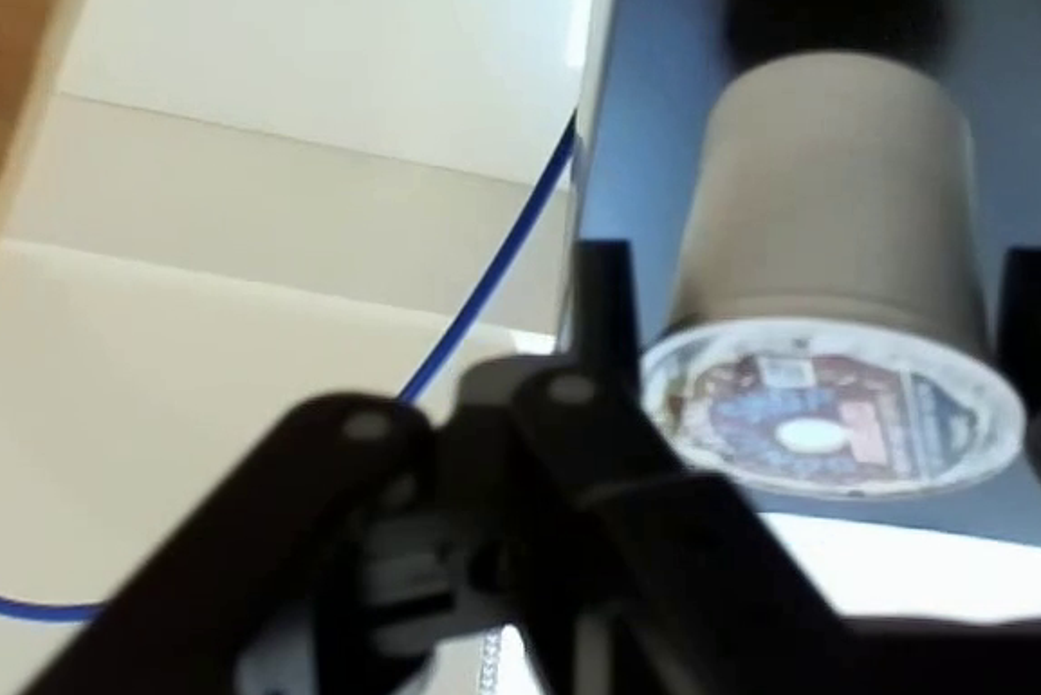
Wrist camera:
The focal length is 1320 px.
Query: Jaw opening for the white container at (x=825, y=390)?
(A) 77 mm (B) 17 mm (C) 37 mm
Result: C
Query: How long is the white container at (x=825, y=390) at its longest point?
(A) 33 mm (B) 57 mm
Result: B
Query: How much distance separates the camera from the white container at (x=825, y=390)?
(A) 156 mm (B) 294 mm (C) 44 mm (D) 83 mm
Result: A
